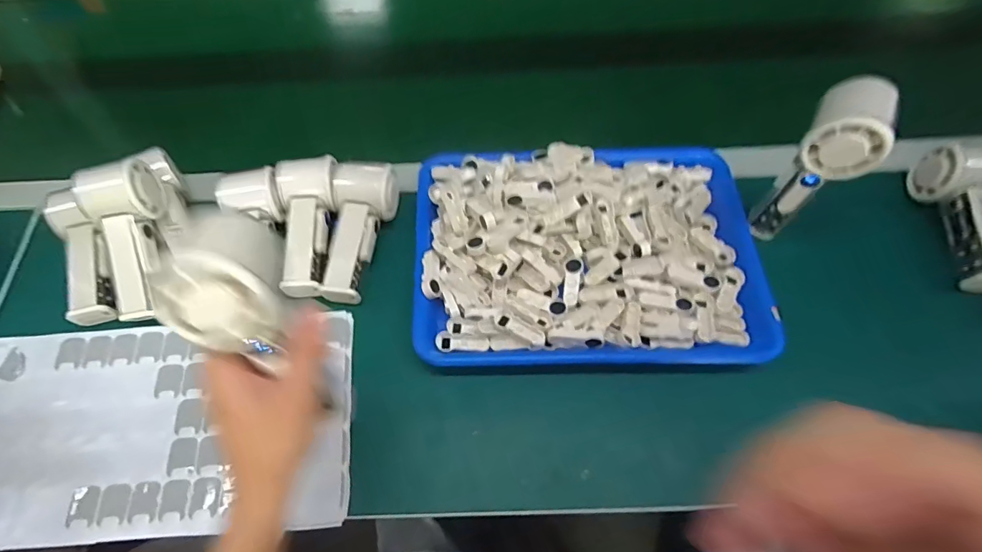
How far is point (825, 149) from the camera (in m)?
0.401
